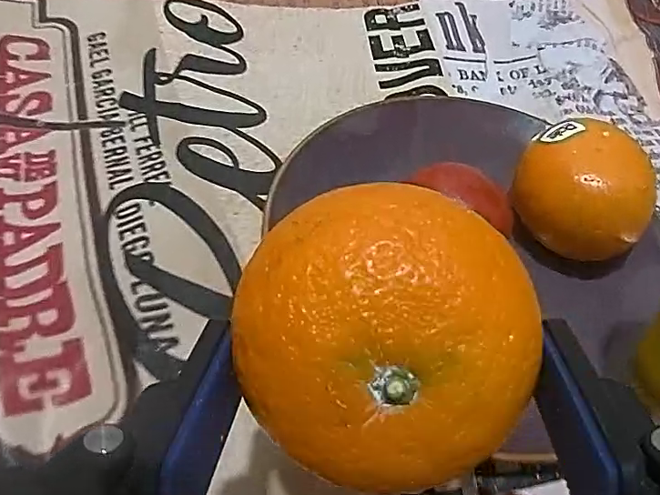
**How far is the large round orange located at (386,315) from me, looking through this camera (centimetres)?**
about 9.0 centimeters

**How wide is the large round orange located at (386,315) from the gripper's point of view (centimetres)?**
about 5.8 centimeters

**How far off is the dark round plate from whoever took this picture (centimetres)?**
about 23.9 centimeters

